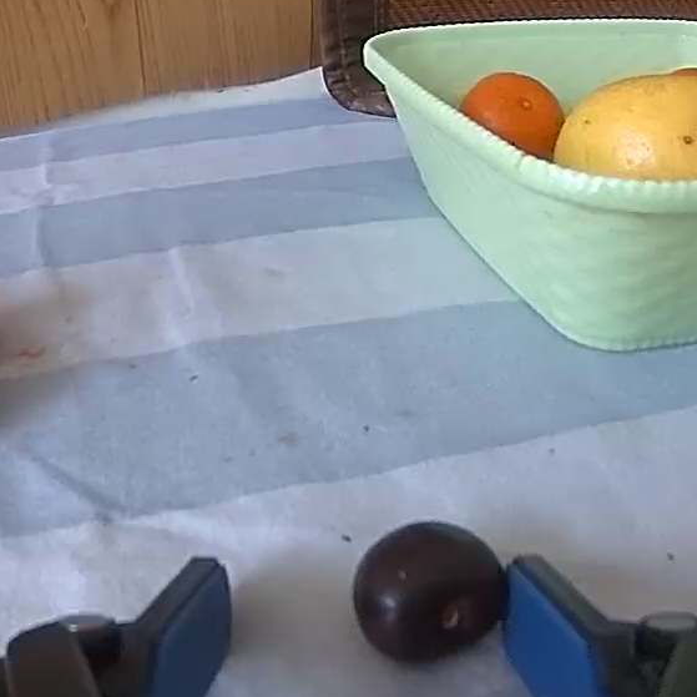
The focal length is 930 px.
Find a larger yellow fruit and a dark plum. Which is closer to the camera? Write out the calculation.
Larger yellow fruit: pixel (658, 127), depth ≈ 22.3 cm
Dark plum: pixel (430, 584), depth ≈ 14.8 cm
Depths: 14.8 < 22.3
Closer to the camera: dark plum
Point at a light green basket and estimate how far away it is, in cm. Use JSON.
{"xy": [624, 263], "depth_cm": 21.3}
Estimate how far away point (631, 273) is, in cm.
21.6
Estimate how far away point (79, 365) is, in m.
0.235
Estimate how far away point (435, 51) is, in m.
0.332
